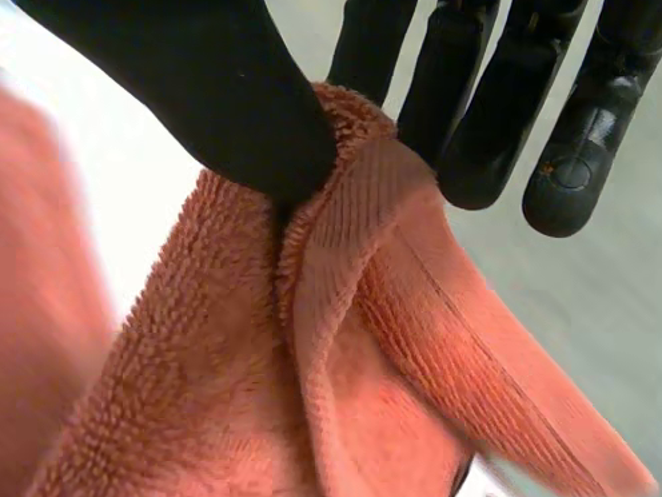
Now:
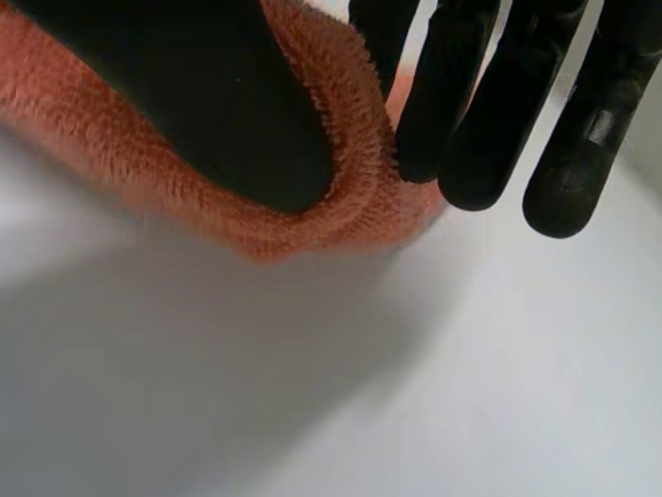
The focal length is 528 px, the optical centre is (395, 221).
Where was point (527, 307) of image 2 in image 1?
out of view
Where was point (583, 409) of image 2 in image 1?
out of view
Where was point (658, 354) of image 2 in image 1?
out of view
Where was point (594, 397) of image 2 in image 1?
out of view
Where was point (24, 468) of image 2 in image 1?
out of view
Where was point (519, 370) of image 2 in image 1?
out of view
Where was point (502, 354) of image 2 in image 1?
out of view
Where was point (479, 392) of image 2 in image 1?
out of view
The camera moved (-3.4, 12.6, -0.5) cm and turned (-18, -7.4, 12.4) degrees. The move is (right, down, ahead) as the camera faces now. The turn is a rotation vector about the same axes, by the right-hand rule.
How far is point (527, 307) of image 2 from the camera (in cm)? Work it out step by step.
Match in image 1: out of view, so can't triangulate
Depth: about 29.8 cm
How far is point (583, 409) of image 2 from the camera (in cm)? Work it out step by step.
Match in image 1: out of view, so can't triangulate
Depth: about 27.6 cm
